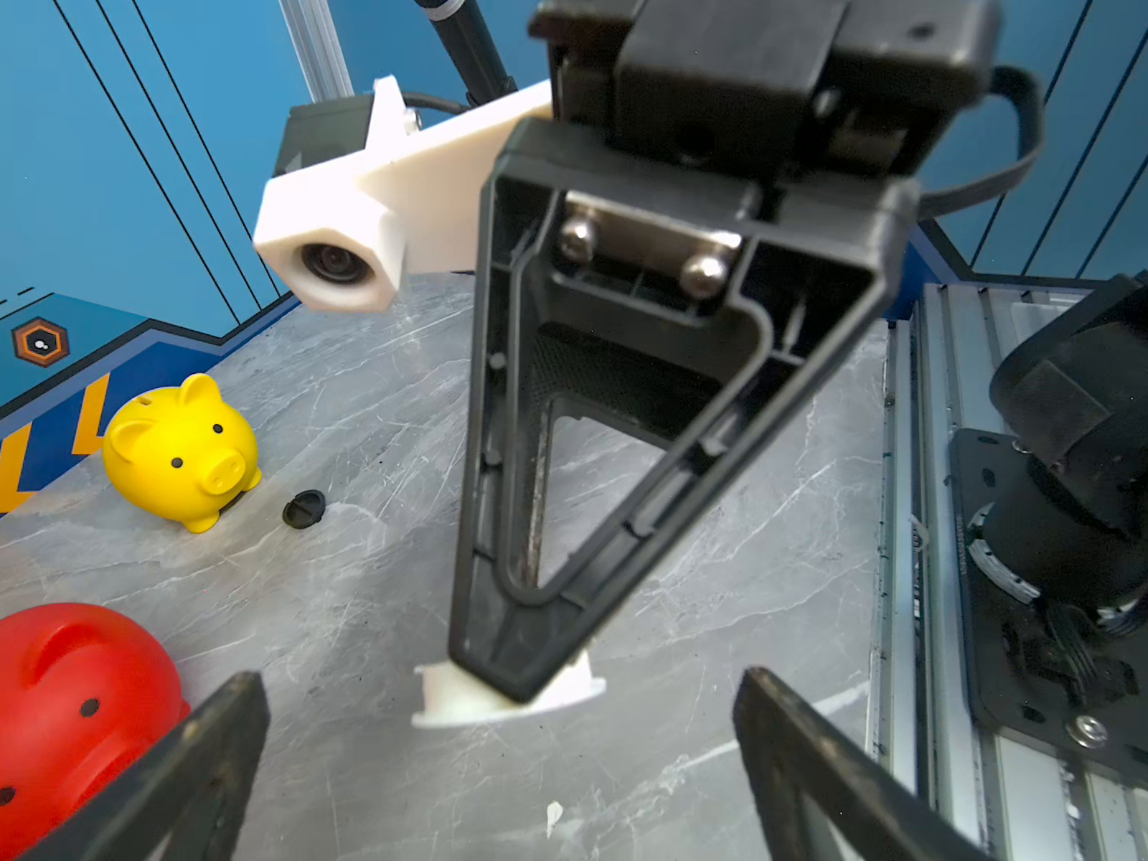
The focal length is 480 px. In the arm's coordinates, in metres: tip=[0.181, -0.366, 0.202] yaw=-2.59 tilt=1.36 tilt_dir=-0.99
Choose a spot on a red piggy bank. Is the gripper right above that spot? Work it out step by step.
Red piggy bank: pixel (52, 697)
Where the gripper would land: (504, 696)
Gap right in the image ≈ -0.227 m
Gap up in the image ≈ 0.057 m
Image right, in the arm's axes = (cos(yaw), sin(yaw)) = (cos(-2.59), sin(-2.59)) = (-0.852, -0.524)
Image up, in the arm's axes = (-sin(yaw), cos(yaw)) = (0.524, -0.852)
Move = gap right * image right + gap up * image up = -0.227 * (-0.852, -0.524) + 0.057 * (0.524, -0.852) = (0.223, 0.070) m
Goal = tip + move = (0.181, -0.366) + (0.223, 0.070) = (0.404, -0.296) m
Length of the move = sqrt(0.223^2 + 0.070^2) = 0.234 m
Lined up (within 0.02 m)? 0.234 >= 0.02, so no
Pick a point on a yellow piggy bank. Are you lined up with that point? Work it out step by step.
Yellow piggy bank: pixel (181, 453)
Where the gripper would land: (504, 696)
Gap right in the image ≈ -0.264 m
Gap up in the image ≈ 0.231 m
Image right, in the arm's axes = (cos(yaw), sin(yaw)) = (cos(-2.59), sin(-2.59)) = (-0.852, -0.524)
Image up, in the arm's axes = (-sin(yaw), cos(yaw)) = (0.524, -0.852)
Move = gap right * image right + gap up * image up = -0.264 * (-0.852, -0.524) + 0.231 * (0.524, -0.852) = (0.346, -0.058) m
Goal = tip + move = (0.181, -0.366) + (0.346, -0.058) = (0.527, -0.424) m
Length of the move = sqrt(0.346^2 + (-0.058)^2) = 0.351 m
Lined up (within 0.02 m)? 0.351 >= 0.02, so no
